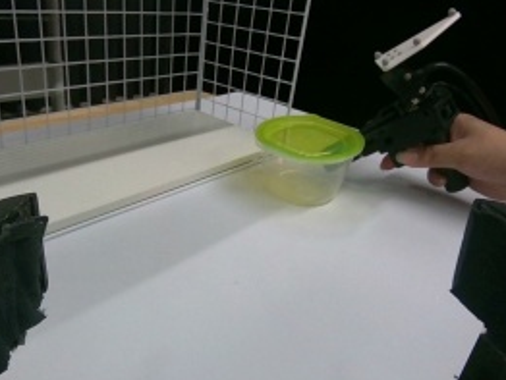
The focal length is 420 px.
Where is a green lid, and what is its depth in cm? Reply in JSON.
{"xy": [306, 137], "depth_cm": 45.6}
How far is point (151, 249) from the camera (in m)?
0.330
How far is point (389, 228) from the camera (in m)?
0.398
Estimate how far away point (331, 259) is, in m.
0.343
